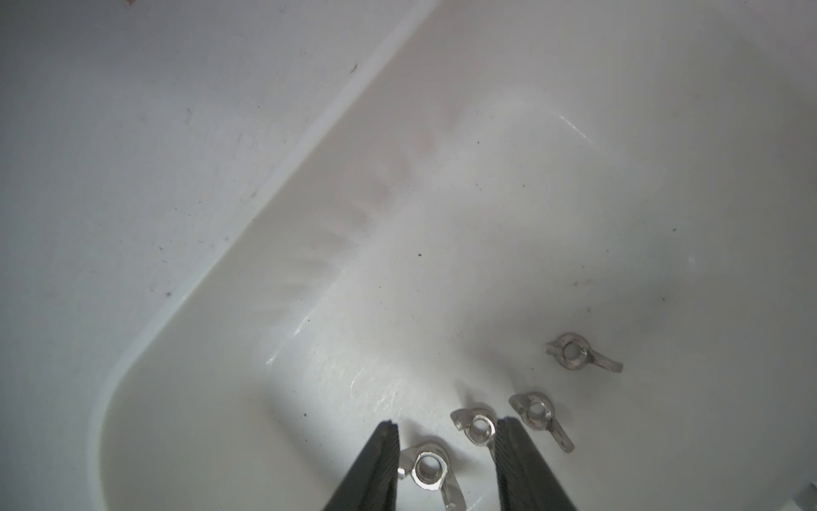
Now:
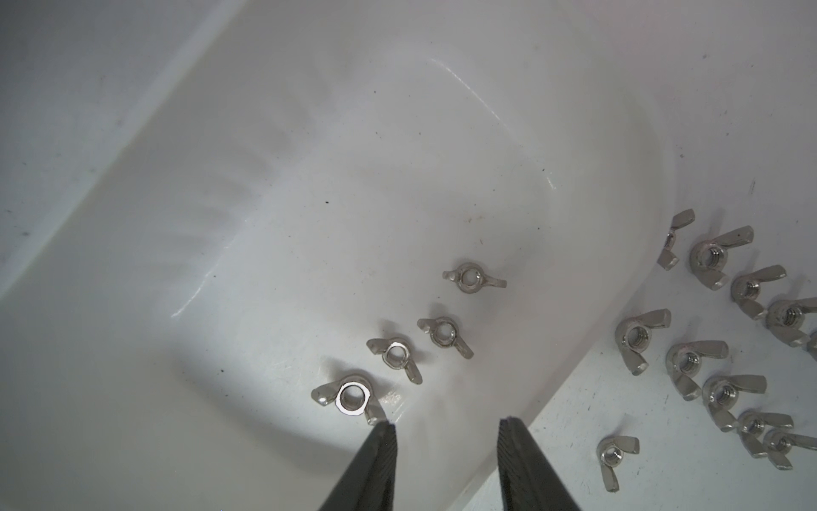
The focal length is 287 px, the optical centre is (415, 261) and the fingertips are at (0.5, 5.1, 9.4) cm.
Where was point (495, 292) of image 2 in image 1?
[603, 373]
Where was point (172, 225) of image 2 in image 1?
[280, 275]
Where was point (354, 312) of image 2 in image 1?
[437, 373]
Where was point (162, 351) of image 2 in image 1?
[256, 389]
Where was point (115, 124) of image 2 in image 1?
[249, 196]
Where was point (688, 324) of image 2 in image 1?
out of view
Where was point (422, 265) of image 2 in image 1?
[516, 330]
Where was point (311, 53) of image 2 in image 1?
[419, 106]
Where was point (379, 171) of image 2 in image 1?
[477, 225]
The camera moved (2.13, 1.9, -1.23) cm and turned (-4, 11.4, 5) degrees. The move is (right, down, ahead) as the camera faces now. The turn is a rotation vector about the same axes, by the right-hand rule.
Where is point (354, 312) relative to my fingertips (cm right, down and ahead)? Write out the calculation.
Same point in image 1: (437, 373)
Lens distortion: small
Corrected for the turn = (437, 373) rotated by (4, -11.4, -5) degrees = (389, 351)
Shift in y = 351 - 312 = 39 px
Pixels from centre = 351 - 261 = 90 px
Depth = (focal length × move down - pixels from centre × move ahead) / shift = (287 × 1.9 - 90 × (-1.23)) / 39 = (545.3 - (-110.7)) / 39 = 656 / 39 = 16.8 cm
Right of the camera ≈ -3.6 cm
Down from the camera ≈ 2.8 cm
From the fingertips = (right, down, depth) - fingertips = (-3.6, 2.8, 16.8) - (0.5, 5.1, 9.4) = (-4.1, -2.3, 7.4) cm
If I closed now, would that point be between the fingertips? no
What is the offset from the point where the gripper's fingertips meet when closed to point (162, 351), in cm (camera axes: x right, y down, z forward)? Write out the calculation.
Same point in image 1: (256, 389)
Lens distortion: small
Corrected for the turn = (256, 389) rotated by (4, -11.4, -5) degrees = (191, 399)
Shift in y = 399 - 351 = 48 px
Pixels from centre = 399 - 261 = 138 px
Depth = (focal length × move down - pixels from centre × move ahead) / shift = (287 × 1.9 - 138 × (-1.23)) / 48 = (545.3 - (-169.74)) / 48 = 715.04 / 48 = 14.9 cm
Right of the camera ≈ -13.3 cm
Down from the camera ≈ 4.4 cm
From the fingertips = (right, down, depth) - fingertips = (-13.3, 4.4, 14.9) - (0.5, 5.1, 9.4) = (-13.8, -0.7, 5.5) cm
If I closed now, would that point be between the fingertips? no
